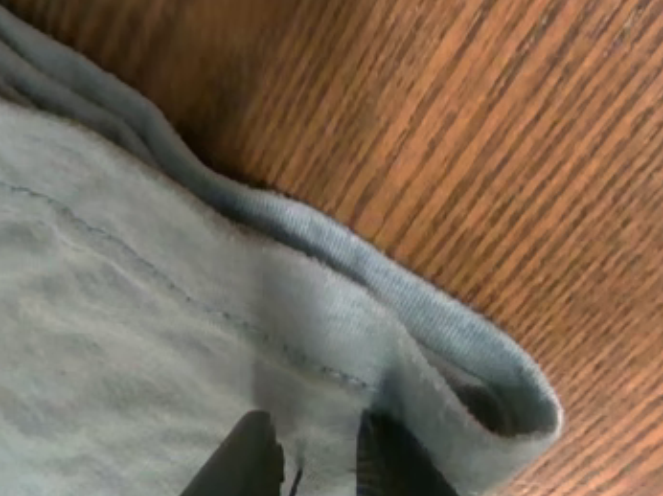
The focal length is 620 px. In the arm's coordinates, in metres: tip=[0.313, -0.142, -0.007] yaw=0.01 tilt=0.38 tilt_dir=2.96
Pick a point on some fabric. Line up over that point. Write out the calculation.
Fabric: at (20, 301)
Spot straight below the gripper: (324, 432)
Error right in the picture ≈ -0.061 m
Error up in the picture ≈ 0.011 m
Picture right, in the arm's axes = (cos(yaw), sin(yaw)) = (cos(0.01), sin(0.01)) = (1.000, 0.010)
Picture up, in the arm's axes = (-sin(yaw), cos(yaw)) = (-0.010, 1.000)
Move = error right × picture right + error up × picture up = -0.061 × (1.000, 0.010) + 0.011 × (-0.010, 1.000) = (-0.061, 0.010) m
New position = tip + move = (0.313, -0.142) + (-0.061, 0.010) = (0.252, -0.132) m
Distance to move = √((-0.061)² + 0.010²) = 0.062 m
Lined up before the move (within 0.02 m)? 0.062 ≥ 0.02, so no
